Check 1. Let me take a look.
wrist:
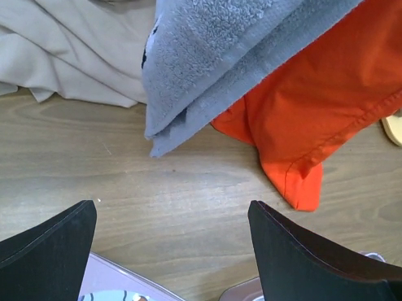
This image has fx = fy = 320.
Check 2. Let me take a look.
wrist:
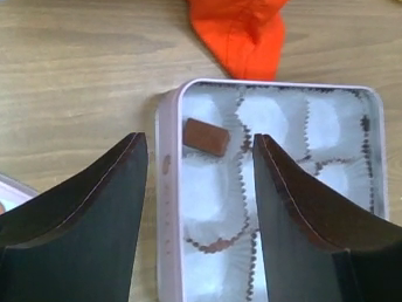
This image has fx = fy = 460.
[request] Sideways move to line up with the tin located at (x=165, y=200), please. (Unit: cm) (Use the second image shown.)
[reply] left: 3 centimeters
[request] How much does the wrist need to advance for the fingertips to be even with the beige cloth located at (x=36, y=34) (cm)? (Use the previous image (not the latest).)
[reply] 21 centimeters
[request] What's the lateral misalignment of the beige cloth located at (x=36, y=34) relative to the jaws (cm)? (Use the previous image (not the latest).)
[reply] left: 13 centimeters
